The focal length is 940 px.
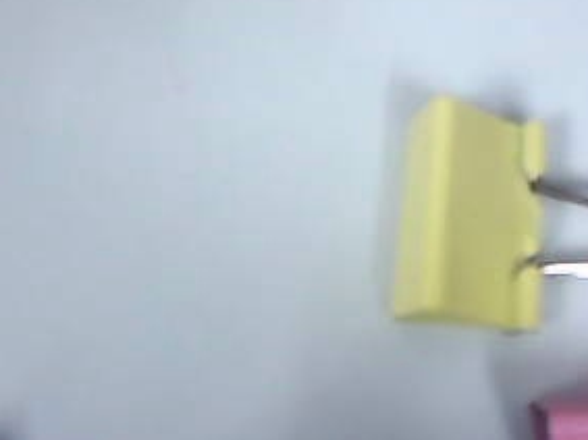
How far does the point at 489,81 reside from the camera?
10.9cm

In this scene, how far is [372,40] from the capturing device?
11.1 centimetres

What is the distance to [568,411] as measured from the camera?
9.4cm

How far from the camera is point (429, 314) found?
99mm

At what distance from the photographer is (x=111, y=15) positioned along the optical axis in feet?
0.38

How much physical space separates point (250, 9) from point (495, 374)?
0.169 feet

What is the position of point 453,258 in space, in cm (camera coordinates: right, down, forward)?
(1.7, 0.4, 9.7)

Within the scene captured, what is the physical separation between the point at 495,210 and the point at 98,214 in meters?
0.04

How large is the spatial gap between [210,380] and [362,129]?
33 mm

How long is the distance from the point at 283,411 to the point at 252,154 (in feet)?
0.10

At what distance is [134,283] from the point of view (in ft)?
0.35

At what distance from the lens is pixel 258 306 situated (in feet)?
0.35

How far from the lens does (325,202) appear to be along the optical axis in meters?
0.11

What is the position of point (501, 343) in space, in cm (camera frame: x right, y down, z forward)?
(2.3, 1.3, 10.3)

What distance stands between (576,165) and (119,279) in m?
0.05

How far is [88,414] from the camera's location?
10.6cm

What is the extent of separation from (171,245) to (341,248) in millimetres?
20

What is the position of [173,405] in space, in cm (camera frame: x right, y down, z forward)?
(-1.3, 2.1, 10.5)
